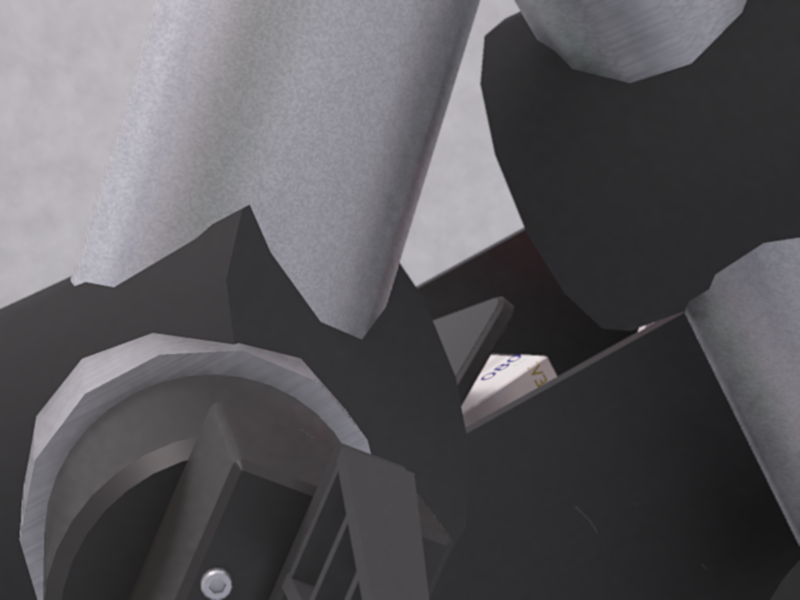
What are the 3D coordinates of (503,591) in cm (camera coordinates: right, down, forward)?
(3.7, 10.4, 59.8)

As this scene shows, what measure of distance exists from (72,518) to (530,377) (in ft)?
1.530

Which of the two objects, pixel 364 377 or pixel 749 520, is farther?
pixel 749 520

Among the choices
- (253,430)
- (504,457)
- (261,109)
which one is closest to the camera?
(253,430)

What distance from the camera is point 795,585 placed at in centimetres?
55.7

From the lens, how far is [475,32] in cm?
345.2

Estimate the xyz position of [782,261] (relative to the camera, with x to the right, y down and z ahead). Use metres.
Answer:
(0.105, -0.011, 0.458)

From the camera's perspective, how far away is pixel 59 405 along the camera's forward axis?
37.1 centimetres

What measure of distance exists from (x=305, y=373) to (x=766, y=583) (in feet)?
0.998

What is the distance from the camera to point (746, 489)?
60.5 cm

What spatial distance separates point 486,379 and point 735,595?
0.192 meters

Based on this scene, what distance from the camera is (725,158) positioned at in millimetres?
440

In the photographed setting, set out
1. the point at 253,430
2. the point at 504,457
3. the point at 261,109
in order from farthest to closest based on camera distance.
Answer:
the point at 504,457
the point at 261,109
the point at 253,430

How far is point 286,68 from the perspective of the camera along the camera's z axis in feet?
1.273

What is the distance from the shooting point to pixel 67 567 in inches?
11.87

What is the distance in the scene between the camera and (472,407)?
0.743m

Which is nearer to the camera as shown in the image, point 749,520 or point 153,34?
point 153,34

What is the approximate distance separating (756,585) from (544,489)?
0.292 feet

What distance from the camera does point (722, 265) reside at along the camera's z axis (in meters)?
0.466

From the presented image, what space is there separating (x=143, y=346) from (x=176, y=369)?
17 millimetres

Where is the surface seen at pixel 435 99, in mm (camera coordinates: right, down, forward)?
(9, -49, 411)

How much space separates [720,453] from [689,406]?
2.1 cm
